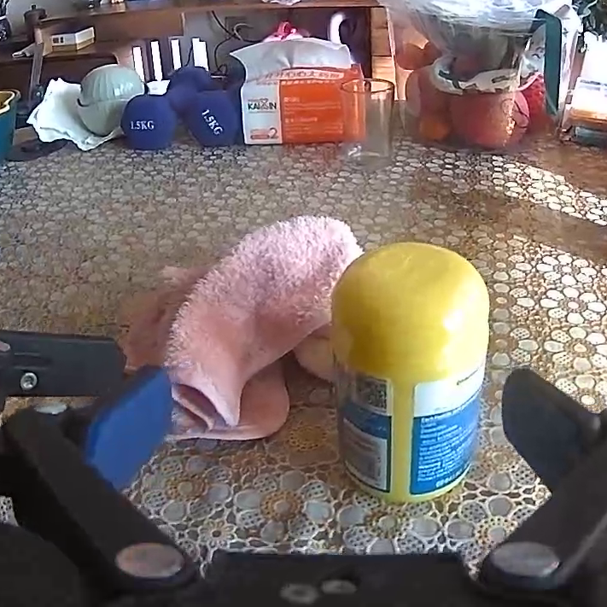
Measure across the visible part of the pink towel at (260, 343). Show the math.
Real span ≈ 8.6 cm
Edges: (224, 258), (288, 409)
Span in the image = √((288 - 224)² + (409 - 258)²) = 164 px
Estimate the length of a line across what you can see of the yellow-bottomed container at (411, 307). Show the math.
Real span ≈ 5.7 cm
Edges: (335, 372), (484, 372)
Span in the image = 484 - 335 = 149 px
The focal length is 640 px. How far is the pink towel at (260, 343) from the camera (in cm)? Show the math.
Distance = focal length · real span / span in the image = 640 · 8.6 / 164 = 33.6 cm
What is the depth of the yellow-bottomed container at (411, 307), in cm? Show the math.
Distance = focal length · real span / span in the image = 640 · 5.7 / 149 = 24.5 cm
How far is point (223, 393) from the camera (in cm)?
27.5
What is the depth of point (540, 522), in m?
0.06
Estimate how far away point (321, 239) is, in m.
0.35
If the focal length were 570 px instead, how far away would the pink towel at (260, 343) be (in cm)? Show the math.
Distance = focal length · real span / span in the image = 570 · 8.6 / 164 = 29.9 cm
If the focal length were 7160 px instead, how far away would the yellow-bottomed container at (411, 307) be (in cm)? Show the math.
Distance = focal length · real span / span in the image = 7160 · 5.7 / 149 = 273.9 cm
